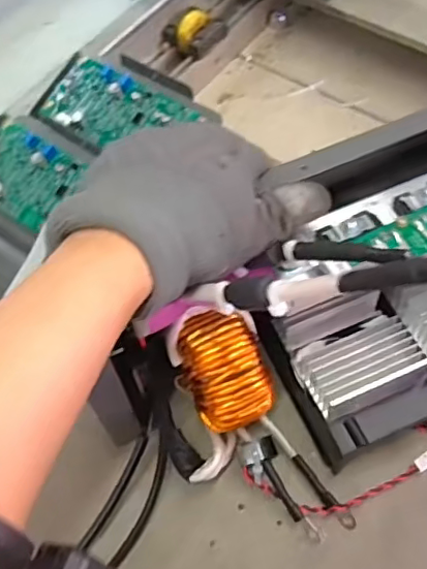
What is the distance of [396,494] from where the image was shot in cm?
36.6

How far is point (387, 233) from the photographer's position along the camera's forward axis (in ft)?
1.044

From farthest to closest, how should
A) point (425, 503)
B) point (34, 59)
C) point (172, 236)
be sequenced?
point (34, 59), point (425, 503), point (172, 236)

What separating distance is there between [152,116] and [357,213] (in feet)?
0.749

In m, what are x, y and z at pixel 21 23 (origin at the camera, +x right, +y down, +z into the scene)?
(-0.202, -0.274, 0.647)

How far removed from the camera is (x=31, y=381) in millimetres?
194

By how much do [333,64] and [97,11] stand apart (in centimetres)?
26.7

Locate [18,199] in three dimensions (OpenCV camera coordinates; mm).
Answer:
(-152, -65, 472)

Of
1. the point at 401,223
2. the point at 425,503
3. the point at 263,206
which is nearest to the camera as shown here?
the point at 263,206

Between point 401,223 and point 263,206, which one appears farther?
point 401,223

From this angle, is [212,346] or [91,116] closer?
[212,346]

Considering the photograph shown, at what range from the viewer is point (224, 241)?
0.271 m

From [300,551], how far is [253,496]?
1.73 inches

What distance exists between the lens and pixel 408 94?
0.652m

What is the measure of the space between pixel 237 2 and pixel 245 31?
0.120 ft

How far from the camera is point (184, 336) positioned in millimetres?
335

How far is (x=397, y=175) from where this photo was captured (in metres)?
0.362

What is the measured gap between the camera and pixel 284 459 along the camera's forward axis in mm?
381

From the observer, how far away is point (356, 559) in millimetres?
354

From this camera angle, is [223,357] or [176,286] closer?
[176,286]

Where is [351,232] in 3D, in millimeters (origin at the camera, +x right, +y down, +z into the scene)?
(75, -27, 324)

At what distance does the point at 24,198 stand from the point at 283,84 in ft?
1.149

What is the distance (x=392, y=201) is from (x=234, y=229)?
11.7 centimetres
